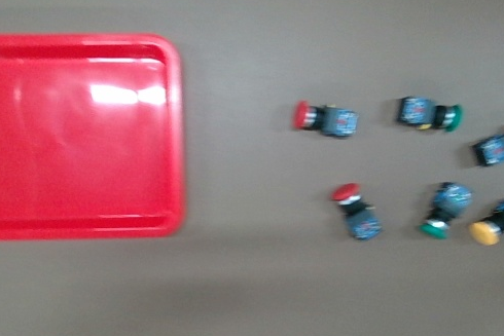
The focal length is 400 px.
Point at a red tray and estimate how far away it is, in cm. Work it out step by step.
Position in the image: (50, 134)
Endpoints: (46, 35), (49, 237)
Size in pixels = sqrt((49 - 46)**2 + (237 - 35)**2) = 202 px
True size ~ 25.9 cm
Depth = focal length * true size / size in pixels = 400 * 25.9 / 202 = 51.3 cm
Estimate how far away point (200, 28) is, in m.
0.530
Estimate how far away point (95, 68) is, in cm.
53.1
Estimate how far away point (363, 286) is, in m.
0.592
